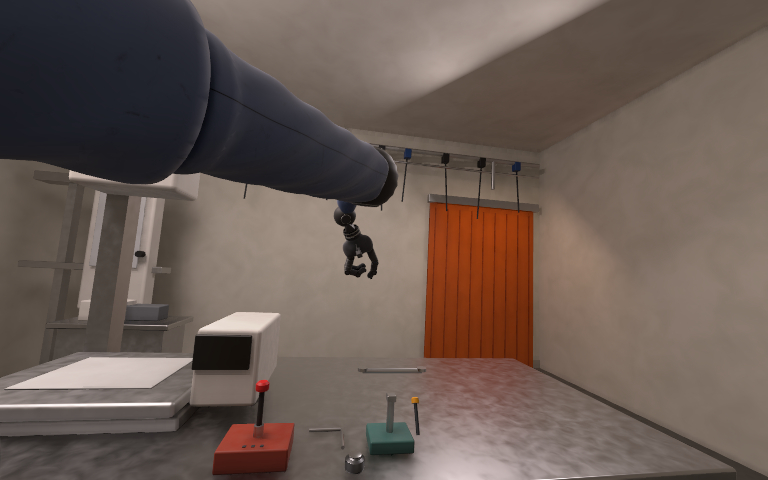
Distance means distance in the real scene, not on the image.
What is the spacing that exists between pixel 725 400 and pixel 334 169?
157.63 inches

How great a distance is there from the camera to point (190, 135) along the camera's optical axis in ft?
0.63

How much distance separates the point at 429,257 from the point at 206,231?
324.6cm

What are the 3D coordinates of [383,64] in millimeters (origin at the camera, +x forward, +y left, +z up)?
(3228, 5, 1873)

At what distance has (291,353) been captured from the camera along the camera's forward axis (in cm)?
427.6

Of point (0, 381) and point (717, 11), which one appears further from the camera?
point (717, 11)

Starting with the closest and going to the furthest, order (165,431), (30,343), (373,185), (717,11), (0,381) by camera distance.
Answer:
(373,185) < (165,431) < (0,381) < (717,11) < (30,343)

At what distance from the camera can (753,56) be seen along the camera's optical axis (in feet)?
8.45

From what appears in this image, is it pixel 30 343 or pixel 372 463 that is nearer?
pixel 372 463

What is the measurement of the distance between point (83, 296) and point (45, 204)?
57.01 inches

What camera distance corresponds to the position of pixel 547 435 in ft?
3.59

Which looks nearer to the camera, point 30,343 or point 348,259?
point 348,259

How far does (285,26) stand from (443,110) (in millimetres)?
2147

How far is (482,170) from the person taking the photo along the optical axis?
16.537 feet

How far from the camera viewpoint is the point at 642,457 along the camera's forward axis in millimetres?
986

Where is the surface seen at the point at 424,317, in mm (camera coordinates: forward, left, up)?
(4644, -622, -1190)

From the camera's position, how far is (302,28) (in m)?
2.80

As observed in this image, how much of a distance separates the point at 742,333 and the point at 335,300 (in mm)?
4171

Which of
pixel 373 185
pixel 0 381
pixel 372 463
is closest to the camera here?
pixel 373 185

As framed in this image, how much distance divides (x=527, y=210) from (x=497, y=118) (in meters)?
1.63

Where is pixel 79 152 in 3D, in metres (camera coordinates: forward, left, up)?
(0.164, 0.165, 0.047)

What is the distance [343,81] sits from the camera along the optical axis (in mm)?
3558

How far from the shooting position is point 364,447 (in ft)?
3.14
